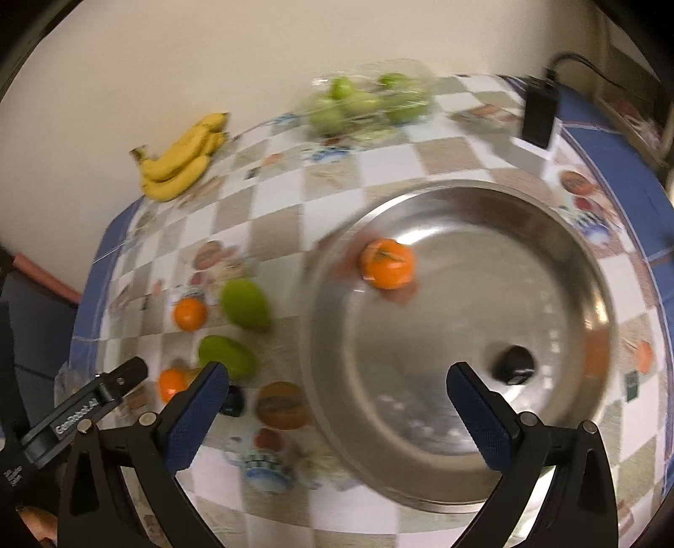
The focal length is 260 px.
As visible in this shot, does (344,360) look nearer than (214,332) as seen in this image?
Yes

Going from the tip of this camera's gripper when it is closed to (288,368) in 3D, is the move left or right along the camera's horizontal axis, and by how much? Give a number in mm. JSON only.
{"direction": "left", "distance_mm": 40}

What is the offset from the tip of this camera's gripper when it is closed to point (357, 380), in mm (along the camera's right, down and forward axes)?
(15, 30, 52)

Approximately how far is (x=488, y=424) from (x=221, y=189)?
40.2 centimetres

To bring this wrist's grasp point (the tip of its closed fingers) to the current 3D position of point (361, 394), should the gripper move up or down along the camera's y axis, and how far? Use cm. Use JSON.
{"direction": "down", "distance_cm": 3.9}

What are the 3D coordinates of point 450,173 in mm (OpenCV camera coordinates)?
(117, -118, 225)

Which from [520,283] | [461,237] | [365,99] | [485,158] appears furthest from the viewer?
[365,99]

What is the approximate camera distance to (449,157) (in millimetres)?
233

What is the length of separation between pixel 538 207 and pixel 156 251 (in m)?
0.491

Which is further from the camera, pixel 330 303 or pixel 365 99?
pixel 365 99

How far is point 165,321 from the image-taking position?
0.904 feet

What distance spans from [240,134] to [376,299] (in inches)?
17.05

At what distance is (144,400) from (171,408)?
0.279 metres

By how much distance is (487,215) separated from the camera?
182 millimetres

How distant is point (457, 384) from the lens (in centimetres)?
9.4

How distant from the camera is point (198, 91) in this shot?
0.316m

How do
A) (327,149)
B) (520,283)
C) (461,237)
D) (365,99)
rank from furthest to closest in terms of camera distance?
(327,149), (365,99), (461,237), (520,283)

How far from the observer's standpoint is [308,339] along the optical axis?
0.568ft

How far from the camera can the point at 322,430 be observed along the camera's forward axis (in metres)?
0.144

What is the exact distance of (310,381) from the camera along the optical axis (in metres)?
0.161

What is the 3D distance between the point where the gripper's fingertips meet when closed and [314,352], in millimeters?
47

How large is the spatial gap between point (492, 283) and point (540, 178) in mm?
148

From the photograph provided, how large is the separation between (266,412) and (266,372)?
3.5cm

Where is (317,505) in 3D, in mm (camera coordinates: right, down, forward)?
(-14, 166, 148)

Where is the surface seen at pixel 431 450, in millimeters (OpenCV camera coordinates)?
(66, 110, 144)

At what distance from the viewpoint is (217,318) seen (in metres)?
0.248

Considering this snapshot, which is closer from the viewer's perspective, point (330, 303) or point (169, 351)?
point (330, 303)
